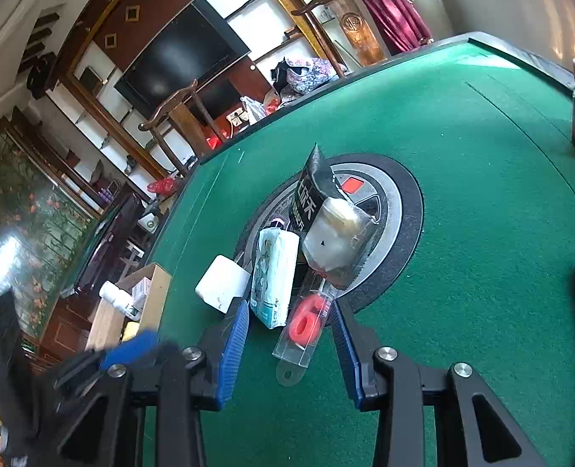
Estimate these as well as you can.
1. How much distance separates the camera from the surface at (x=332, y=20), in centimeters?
148.5 centimeters
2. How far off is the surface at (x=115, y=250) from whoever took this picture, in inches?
59.7 inches
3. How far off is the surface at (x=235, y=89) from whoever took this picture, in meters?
2.044 meters
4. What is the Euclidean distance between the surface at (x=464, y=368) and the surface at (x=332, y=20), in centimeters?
221.8 centimeters
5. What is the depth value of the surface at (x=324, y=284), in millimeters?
220 millimeters
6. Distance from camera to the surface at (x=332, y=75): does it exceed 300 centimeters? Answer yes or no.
no
